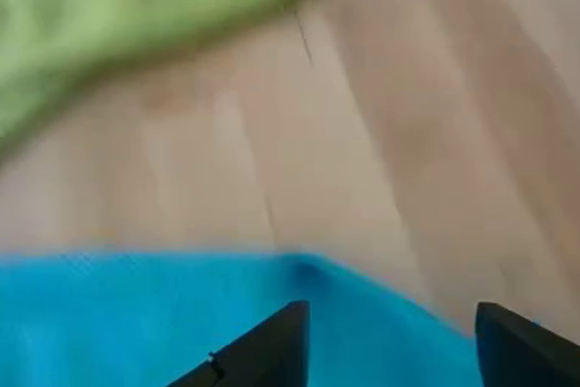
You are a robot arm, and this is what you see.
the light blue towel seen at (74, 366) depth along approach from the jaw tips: 0.042 meters
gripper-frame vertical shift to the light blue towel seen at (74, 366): 0.043 meters down
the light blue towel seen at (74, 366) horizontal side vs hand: left
